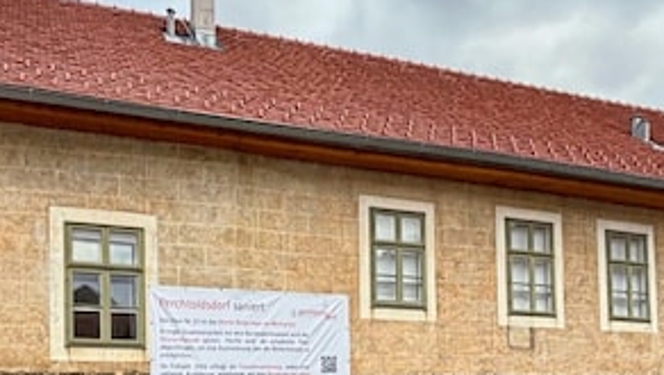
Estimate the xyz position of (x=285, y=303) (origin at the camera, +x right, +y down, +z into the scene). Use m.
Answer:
(-0.58, 1.44, 12.35)

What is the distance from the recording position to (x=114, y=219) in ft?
37.8

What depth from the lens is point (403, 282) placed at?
43.8 feet

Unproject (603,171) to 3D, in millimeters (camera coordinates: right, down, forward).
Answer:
(3833, -212, 14545)

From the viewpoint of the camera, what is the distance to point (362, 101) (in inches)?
585

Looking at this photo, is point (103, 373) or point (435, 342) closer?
point (103, 373)

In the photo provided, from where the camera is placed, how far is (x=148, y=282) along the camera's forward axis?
11579 millimetres

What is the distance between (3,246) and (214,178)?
2698 mm

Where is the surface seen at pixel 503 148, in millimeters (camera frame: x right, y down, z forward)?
(2379, -528, 14233)

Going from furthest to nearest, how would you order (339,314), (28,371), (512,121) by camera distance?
(512,121) > (339,314) > (28,371)

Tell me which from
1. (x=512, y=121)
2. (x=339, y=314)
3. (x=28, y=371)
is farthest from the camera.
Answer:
(x=512, y=121)

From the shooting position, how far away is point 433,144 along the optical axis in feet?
43.4

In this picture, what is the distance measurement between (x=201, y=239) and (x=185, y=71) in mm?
2733

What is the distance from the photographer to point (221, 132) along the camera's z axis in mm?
12050

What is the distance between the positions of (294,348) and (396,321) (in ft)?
5.15

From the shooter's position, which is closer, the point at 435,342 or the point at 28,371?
the point at 28,371

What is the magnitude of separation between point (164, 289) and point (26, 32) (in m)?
4.09

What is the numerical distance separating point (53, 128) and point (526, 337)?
707 centimetres

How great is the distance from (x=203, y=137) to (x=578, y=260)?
6.06 metres

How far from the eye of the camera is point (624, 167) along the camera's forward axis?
15.4 m

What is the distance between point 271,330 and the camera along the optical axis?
1221 centimetres

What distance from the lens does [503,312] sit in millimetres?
13965

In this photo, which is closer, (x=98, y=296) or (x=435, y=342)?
(x=98, y=296)
